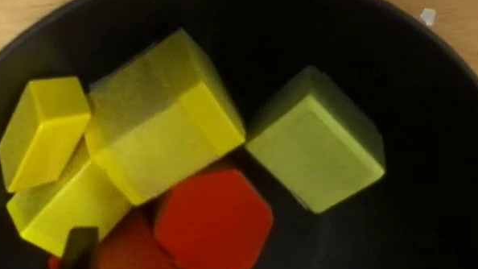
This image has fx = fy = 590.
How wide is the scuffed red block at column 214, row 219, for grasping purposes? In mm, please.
roughly 33 mm

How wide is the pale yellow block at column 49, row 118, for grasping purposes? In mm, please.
roughly 20 mm

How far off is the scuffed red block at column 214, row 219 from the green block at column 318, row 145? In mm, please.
roughly 38 mm

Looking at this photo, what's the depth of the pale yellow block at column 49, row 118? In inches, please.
roughly 6.3 in

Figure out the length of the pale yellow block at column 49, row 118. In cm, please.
roughly 3.6 cm

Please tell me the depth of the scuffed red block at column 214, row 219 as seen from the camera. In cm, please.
roughly 18.1 cm

